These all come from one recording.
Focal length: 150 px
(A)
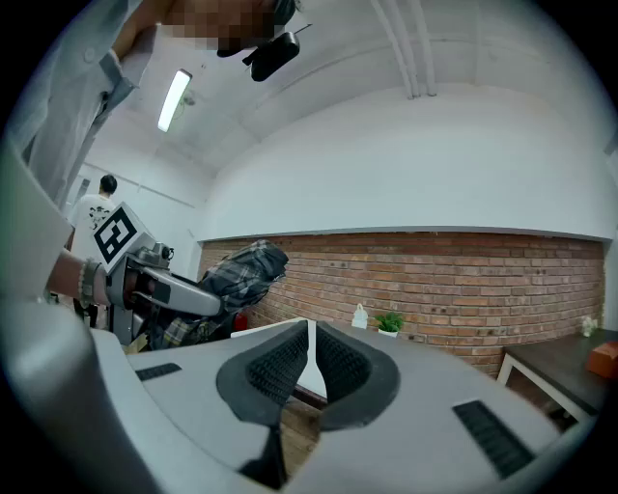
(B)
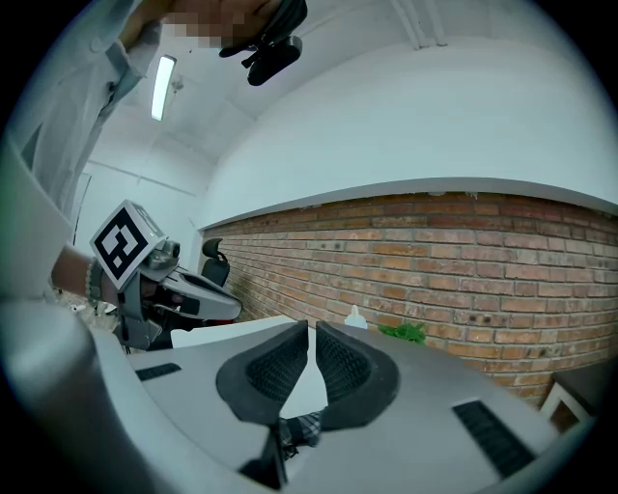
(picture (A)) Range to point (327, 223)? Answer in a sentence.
From where the picture was taken, point (327, 223) is about 3.5 feet away.
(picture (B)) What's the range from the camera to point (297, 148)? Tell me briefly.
Point (297, 148) sits 2.9 feet from the camera.
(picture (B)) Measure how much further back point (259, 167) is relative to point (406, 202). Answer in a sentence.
The camera's distance to point (259, 167) is greater than its distance to point (406, 202) by 2.1 feet.
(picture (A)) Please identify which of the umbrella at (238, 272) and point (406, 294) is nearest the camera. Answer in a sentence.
Weighing the umbrella at (238, 272) against point (406, 294) for camera distance, the nearer is the umbrella at (238, 272).
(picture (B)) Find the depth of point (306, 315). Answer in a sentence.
Relative to the camera, point (306, 315) sits at a depth of 2.6 feet.
